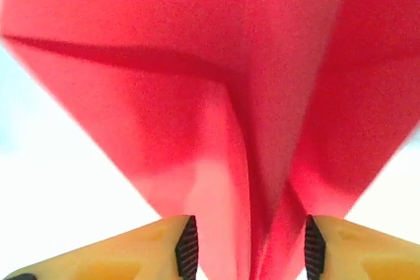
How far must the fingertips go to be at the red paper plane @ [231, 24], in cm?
Close to 5.3 centimeters.
